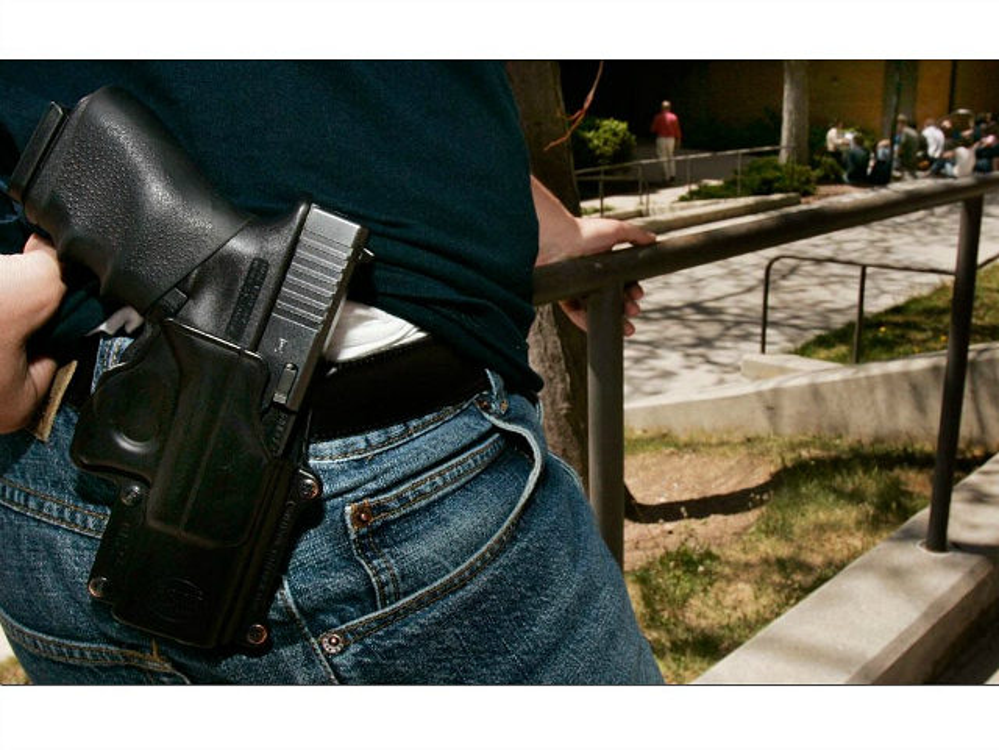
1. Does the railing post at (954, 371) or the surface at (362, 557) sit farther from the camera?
The railing post at (954, 371)
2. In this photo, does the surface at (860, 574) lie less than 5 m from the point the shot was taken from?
Yes
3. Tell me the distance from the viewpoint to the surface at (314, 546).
2.36 m
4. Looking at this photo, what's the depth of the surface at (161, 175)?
2.36 m
